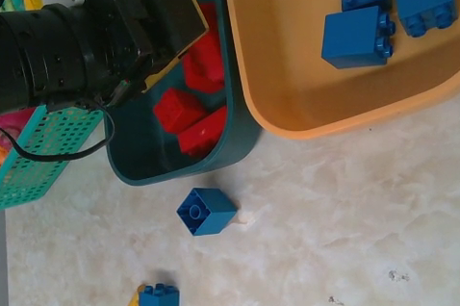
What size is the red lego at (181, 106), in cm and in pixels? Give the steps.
Physical size ~ 4.4 cm
Edge pixels: (159, 121), (196, 97)
Apparent size = sqrt((196 - 159)**2 + (121 - 97)**2) = 44 px
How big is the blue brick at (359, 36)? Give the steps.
Physical size ~ 4.9 cm
Edge pixels: (323, 40), (392, 34)
Apparent size = sqrt((392 - 323)**2 + (40 - 34)**2) = 69 px
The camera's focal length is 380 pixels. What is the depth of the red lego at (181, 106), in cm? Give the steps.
Distance from the camera = focal length * physical size / apparent size = 380 * 4.4 / 44 = 38.0 cm
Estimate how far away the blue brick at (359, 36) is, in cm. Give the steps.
Distance from the camera = focal length * physical size / apparent size = 380 * 4.9 / 69 = 27.0 cm
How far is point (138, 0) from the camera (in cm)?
23.8
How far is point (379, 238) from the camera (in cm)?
28.4
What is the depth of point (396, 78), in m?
0.276
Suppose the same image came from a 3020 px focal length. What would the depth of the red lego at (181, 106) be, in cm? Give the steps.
Distance from the camera = focal length * physical size / apparent size = 3020 * 4.4 / 44 = 302.0 cm
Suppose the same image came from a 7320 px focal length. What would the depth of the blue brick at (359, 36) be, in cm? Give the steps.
Distance from the camera = focal length * physical size / apparent size = 7320 * 4.9 / 69 = 519.8 cm
